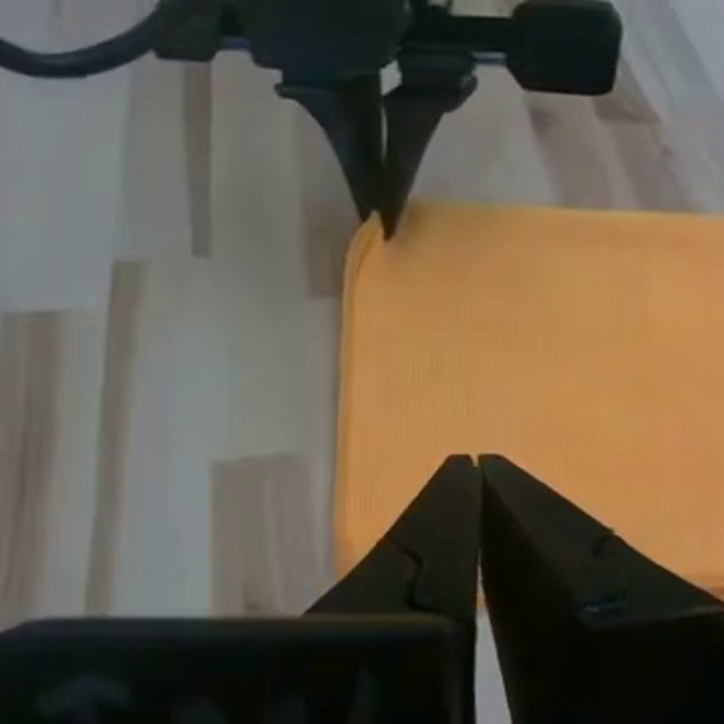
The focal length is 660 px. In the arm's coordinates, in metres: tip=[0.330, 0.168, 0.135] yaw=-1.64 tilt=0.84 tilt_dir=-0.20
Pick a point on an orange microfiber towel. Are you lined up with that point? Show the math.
Orange microfiber towel: at (682, 358)
Going straight down, the gripper lands at: (381, 597)
Error right in the picture ≈ 0.144 m
Error up in the picture ≈ 0.111 m
Picture right, in the arm's axes = (cos(yaw), sin(yaw)) = (cos(-1.64), sin(-1.64)) = (-0.069, -0.998)
Picture up, in the arm's axes = (-sin(yaw), cos(yaw)) = (0.998, -0.069)
Move = error right × picture right + error up × picture up = 0.144 × (-0.069, -0.998) + 0.111 × (0.998, -0.069) = (0.101, -0.151) m
New position = tip + move = (0.330, 0.168) + (0.101, -0.151) = (0.431, 0.017) m
Distance to move = √(0.101² + (-0.151)²) = 0.182 m
Lined up (within 0.02 m)? 0.182 ≥ 0.02, so no
